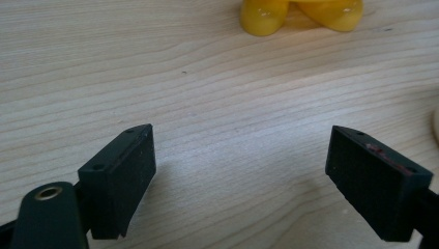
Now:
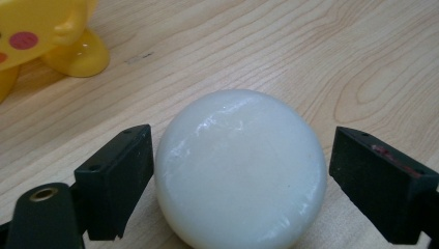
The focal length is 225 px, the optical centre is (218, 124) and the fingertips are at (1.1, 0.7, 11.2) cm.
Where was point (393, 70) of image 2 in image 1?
out of view
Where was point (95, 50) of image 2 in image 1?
[359, 10]
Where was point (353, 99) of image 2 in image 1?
out of view
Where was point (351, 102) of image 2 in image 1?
out of view
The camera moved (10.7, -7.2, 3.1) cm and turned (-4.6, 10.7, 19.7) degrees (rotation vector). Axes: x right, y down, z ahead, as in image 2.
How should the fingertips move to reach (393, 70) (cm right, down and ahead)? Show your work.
Same point in image 1: out of view, so can't triangulate
Depth by eye ≈ 14.9 cm
Right of the camera ≈ 11.8 cm
Down from the camera ≈ -3.6 cm
Offset = (right, down, depth) - fingertips = (11.8, -3.6, 14.9) - (1.1, 0.7, 11.2) = (10.7, -4.3, 3.7) cm
Is that point where the fingertips would close? no
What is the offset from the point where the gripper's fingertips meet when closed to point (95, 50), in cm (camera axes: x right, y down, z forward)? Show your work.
Same point in image 1: (359, 10)
Lens distortion: small
Without the rotation = (359, 10) rotated by (4.6, -10.7, -19.7) degrees = (266, -37)
Shift in x = 266 - 95 = 171 px
Pixels from centre = 266 - 218 = 48 px
Depth = (focal length × move right - pixels from centre × move ahead) / shift = (225 × 10.7 - 48 × 3.1) / 171 = (2407.5 - 148.8) / 171 = 2258.7 / 171 = 13.2 cm
Right of the camera = (x - centre x) × depth / focal length = (95 - 218) × 13.2 / 225 = -7.2 cm
Down from the camera = (y - centre y) × depth / focal length = (50 - 124) × 13.2 / 225 = -4.3 cm
Offset = (right, down, depth) - fingertips = (-7.2, -4.3, 13.2) - (1.1, 0.7, 11.2) = (-8.3, -5.0, 2.0) cm
Is that point where the fingertips would close? no
